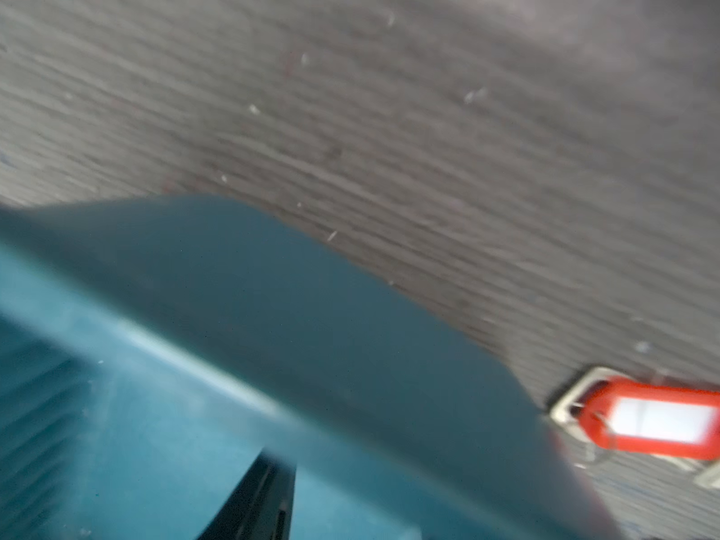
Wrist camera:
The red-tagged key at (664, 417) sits 9cm from the camera.
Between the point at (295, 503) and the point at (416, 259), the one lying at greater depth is the point at (295, 503).
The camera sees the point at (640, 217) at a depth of 7cm.
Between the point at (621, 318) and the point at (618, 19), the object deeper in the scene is the point at (621, 318).
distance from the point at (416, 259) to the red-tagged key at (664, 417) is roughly 9cm
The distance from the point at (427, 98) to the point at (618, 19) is 4cm.
